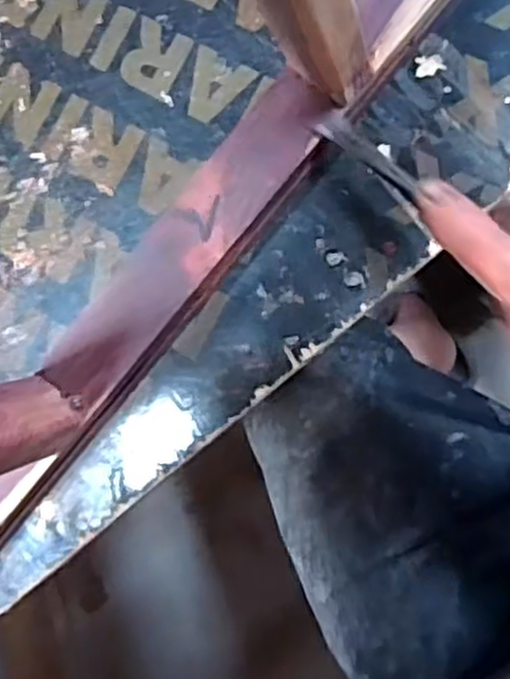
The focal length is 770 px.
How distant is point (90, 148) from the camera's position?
1.120 ft

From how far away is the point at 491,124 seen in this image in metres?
0.31

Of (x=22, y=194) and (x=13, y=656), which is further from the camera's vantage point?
(x=13, y=656)

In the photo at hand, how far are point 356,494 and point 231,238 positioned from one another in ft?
0.84

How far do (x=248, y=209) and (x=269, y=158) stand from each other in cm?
2.2

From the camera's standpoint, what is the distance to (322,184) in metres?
0.32

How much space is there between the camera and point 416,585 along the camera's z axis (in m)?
0.47

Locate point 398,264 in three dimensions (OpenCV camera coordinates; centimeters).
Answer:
(6.1, -3.3, 31.8)

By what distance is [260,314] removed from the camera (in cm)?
33.0

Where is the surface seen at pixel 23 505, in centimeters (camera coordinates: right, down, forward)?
(-9.2, 6.4, 33.2)

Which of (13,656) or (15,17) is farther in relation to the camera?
(13,656)

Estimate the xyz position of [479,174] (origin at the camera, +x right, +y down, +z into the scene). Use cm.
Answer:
(9.4, -6.9, 30.8)

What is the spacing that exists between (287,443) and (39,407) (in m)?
0.26

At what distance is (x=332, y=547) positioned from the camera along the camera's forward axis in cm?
50.5

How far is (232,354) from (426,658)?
239 millimetres

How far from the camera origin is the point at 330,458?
518 millimetres

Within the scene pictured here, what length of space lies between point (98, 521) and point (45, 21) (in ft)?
0.74

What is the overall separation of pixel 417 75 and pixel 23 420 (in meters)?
0.21

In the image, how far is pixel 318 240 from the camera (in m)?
0.32

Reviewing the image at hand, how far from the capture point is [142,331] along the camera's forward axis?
31.0 cm

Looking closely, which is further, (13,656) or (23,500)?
(13,656)
